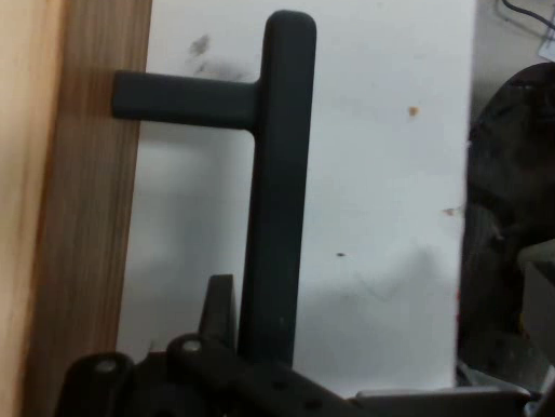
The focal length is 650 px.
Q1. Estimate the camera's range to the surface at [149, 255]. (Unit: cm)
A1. 23.7 cm

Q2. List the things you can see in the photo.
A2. A black handle, a wooden panel, a white surface with small spots, dark gripper parts and some dark items at the right.

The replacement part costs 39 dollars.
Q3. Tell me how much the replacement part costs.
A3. The replacement part costs 39 dollars.

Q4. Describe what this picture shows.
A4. A black bar-shaped handle sticks out from a wooden panel above a marked white surface, with dark gripper parts at the bottom edge.

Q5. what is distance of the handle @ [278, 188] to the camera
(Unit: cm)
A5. 16.0 cm

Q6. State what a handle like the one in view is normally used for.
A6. Pulling something open or closed

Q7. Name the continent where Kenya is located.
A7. Kenya is located in Africa.

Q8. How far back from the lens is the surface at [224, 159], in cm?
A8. 24.2 cm

